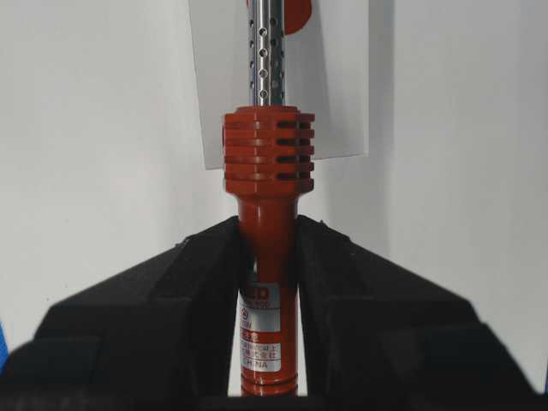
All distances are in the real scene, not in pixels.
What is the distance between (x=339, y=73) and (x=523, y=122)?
7.4 centimetres

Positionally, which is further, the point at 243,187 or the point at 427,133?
the point at 427,133

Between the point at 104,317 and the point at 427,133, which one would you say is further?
the point at 427,133

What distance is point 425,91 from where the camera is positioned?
0.623 feet

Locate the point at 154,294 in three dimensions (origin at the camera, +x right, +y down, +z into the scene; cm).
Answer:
(-1.8, 1.3, 8.8)

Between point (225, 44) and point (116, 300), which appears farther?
point (225, 44)

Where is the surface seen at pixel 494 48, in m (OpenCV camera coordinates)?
(0.076, -0.056, 0.188)

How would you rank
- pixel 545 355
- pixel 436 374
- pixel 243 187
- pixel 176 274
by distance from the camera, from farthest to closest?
1. pixel 545 355
2. pixel 243 187
3. pixel 176 274
4. pixel 436 374

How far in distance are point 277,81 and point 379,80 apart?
0.051 meters

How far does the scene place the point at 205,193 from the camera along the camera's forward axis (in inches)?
7.65

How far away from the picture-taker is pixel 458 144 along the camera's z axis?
0.647ft

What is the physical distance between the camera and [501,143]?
0.652ft

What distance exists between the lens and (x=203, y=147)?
171 mm

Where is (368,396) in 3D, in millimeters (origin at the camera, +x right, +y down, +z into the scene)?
(12, 22, 67)

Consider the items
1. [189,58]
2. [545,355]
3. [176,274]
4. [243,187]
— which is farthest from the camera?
[545,355]

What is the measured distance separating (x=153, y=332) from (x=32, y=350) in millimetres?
15

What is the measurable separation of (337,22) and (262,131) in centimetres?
5.0

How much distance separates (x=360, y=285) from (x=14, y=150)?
13.8cm

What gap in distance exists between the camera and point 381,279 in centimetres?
9.6

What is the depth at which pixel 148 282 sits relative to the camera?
9.4cm

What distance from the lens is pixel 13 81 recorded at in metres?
0.176

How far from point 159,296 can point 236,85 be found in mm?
95

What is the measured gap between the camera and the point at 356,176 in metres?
0.197
